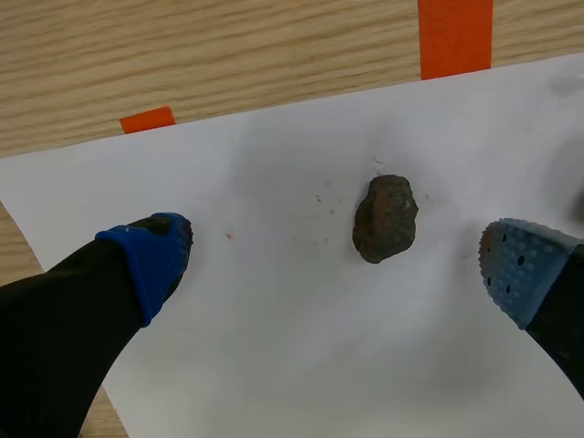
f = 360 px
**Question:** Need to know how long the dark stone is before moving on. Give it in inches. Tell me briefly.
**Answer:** It comes to about 1.2in.

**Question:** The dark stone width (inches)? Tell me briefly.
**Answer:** The dark stone: about 0.8in.

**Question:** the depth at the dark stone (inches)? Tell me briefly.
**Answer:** It's 4.5in away.

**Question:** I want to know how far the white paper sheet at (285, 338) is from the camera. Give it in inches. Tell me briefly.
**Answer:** Approximately 6.4in.

